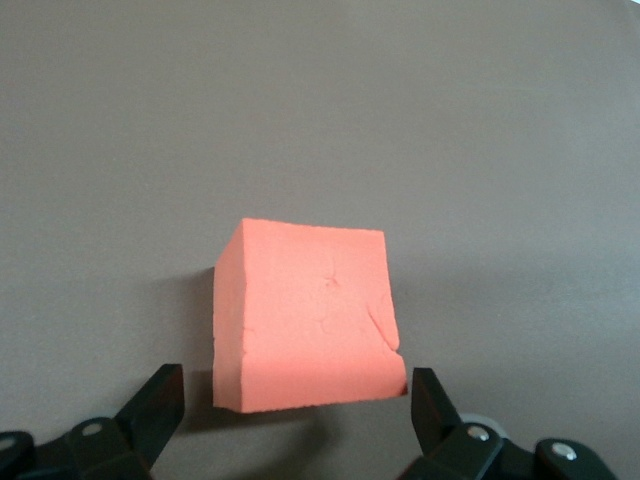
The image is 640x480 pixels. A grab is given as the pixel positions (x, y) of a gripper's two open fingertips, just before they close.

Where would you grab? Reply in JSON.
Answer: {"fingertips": [[231, 221], [301, 444]]}

